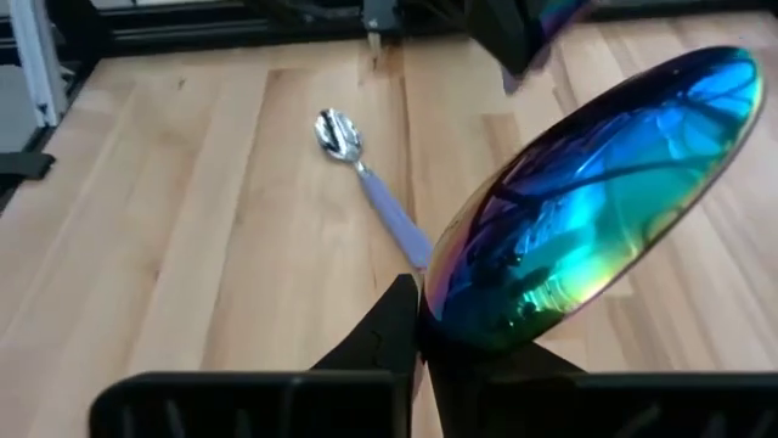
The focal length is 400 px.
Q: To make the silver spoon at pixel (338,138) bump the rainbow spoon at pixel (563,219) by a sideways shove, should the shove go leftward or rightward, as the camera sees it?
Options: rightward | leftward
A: rightward
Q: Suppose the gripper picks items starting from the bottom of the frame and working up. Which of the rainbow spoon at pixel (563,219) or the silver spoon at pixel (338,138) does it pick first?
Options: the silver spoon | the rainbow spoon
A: the rainbow spoon
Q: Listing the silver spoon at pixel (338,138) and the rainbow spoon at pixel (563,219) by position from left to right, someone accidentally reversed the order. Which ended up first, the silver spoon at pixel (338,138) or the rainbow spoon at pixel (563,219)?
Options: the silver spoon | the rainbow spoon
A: the rainbow spoon
